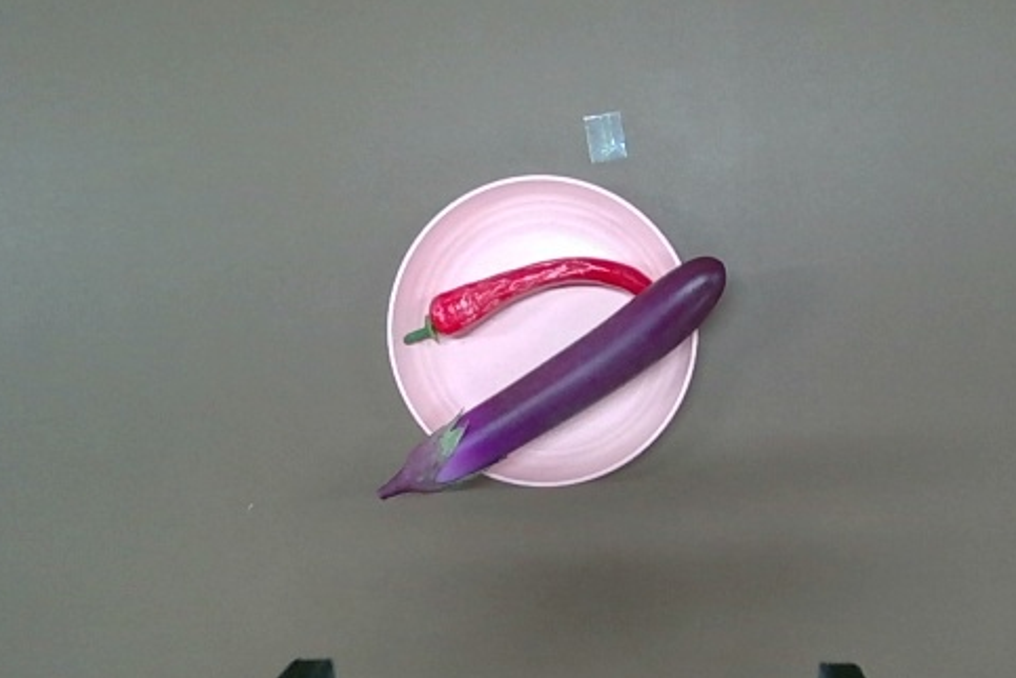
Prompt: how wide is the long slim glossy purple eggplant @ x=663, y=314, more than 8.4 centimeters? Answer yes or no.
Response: No.

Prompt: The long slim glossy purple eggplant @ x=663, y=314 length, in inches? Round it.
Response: 9

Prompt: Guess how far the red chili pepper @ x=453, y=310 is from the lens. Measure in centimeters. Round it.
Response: 52

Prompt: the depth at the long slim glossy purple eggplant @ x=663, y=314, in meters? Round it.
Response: 0.49

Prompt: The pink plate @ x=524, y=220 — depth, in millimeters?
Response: 524

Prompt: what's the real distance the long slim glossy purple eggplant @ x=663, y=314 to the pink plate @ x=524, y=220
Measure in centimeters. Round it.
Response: 11

